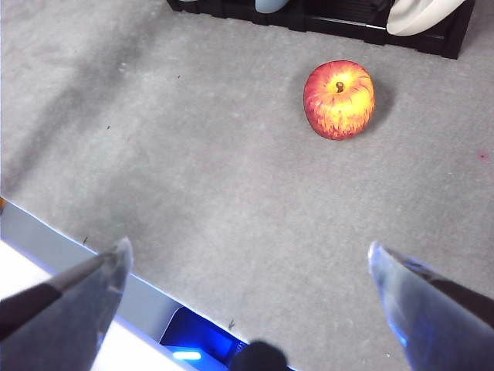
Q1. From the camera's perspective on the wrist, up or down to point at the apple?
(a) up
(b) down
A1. a

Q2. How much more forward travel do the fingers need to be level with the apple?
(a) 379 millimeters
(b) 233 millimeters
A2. b

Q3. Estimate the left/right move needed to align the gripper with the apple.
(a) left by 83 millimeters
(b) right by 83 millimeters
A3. b

